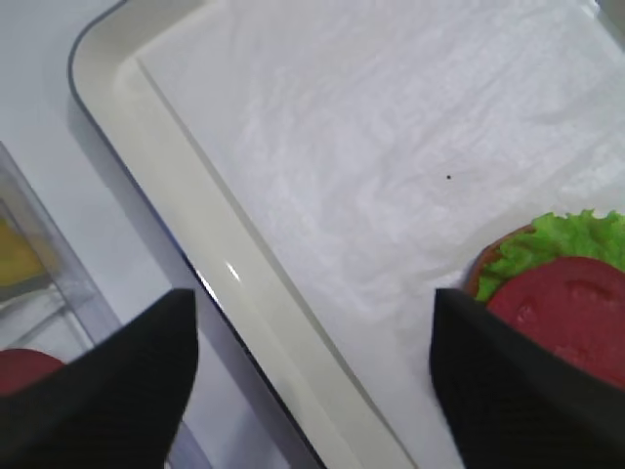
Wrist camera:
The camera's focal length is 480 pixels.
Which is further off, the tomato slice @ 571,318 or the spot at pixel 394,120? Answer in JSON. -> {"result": "spot at pixel 394,120"}
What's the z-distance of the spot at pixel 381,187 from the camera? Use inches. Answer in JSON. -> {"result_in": 9.6}
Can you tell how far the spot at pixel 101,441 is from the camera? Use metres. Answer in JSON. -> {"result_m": 0.070}
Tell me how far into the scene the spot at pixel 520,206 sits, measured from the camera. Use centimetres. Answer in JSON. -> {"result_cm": 23.7}
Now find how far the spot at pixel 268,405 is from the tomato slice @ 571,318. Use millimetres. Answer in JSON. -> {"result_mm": 148}
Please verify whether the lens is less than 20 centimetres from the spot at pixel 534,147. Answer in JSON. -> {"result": false}
